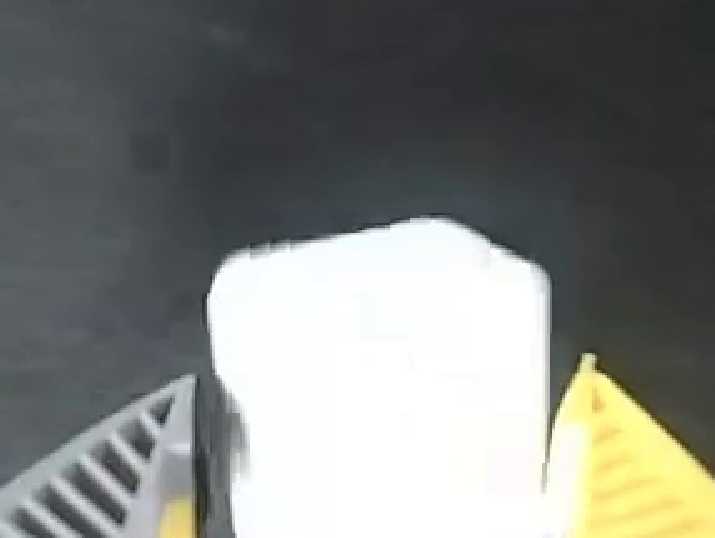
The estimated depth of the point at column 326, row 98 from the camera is 0.119 m.
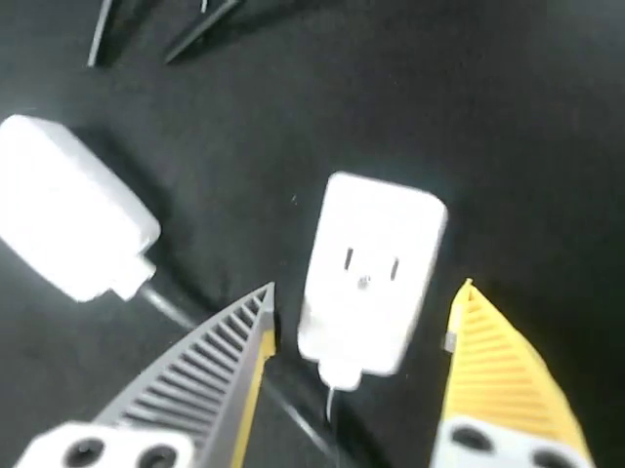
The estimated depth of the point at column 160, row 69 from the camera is 0.128 m.
